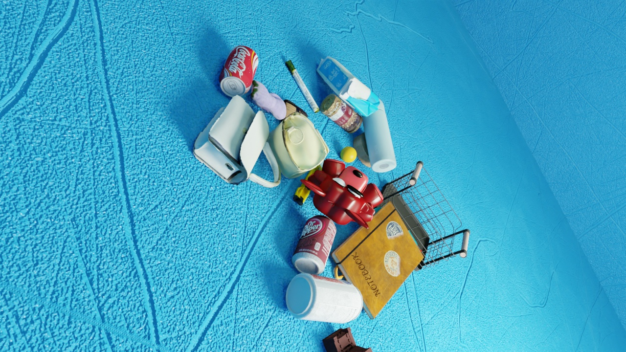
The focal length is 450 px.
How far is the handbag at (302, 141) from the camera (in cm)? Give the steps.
Endpoints: (285, 118), (312, 169)
Real span ≈ 11.6 cm
Span in the image = √((312 - 285)² + (169 - 118)²) = 58 px
Distance = focal length · real span / span in the image = 450 · 11.6 / 58 = 90.0 cm
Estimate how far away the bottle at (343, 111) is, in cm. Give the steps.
Endpoints: (323, 100), (359, 127)
Real span ≈ 11.7 cm
Span in the image = √((359 - 323)² + (127 - 100)²) = 45 px
Distance = focal length · real span / span in the image = 450 · 11.7 / 45 = 117.0 cm
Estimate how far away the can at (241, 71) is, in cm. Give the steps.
Endpoints: (246, 46), (230, 97)
Real span ≈ 10.9 cm
Span in the image = √((246 - 230)² + (97 - 46)²) = 53 px
Distance = focal length · real span / span in the image = 450 · 10.9 / 53 = 92.5 cm
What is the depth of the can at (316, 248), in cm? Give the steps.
Endpoints: (324, 216), (304, 273)
Real span ≈ 11.6 cm
Span in the image = √((324 - 304)² + (273 - 216)²) = 60 px
Distance = focal length · real span / span in the image = 450 · 11.6 / 60 = 87.0 cm
